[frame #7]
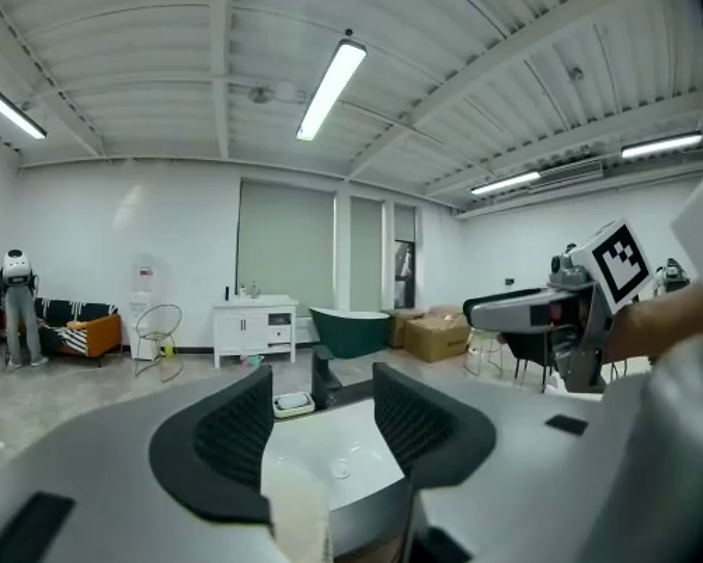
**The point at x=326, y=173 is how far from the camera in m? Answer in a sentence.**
It's roughly 2.89 m from the lens.

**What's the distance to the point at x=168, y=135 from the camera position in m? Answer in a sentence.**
I'd estimate 1.66 m.

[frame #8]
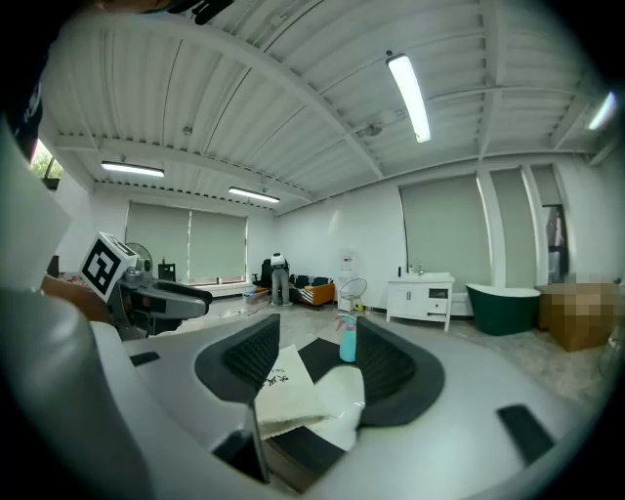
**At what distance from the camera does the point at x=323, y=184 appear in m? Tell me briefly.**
About 3.24 m from the camera.

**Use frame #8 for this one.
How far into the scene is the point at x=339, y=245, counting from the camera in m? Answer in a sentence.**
The camera is 3.38 m from the point at x=339, y=245.

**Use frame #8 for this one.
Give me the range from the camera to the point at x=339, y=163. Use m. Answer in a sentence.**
It's 2.45 m away.

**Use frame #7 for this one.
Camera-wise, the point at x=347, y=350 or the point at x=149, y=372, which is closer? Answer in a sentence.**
The nearer one is the point at x=149, y=372.

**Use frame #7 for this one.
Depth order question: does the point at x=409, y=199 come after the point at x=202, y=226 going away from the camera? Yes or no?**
Yes

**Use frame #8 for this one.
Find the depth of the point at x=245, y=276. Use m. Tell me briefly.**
Roughly 4.42 m.

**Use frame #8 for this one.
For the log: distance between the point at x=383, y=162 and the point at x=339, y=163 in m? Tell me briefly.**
About 0.82 m, straight-line.

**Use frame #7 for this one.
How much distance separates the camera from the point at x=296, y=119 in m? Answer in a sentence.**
Its depth is about 1.90 m.

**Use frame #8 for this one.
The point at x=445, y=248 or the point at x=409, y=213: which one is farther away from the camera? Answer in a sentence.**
My answer is the point at x=409, y=213.

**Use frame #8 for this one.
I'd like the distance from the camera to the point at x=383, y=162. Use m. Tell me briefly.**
Roughly 2.36 m from the viewpoint.

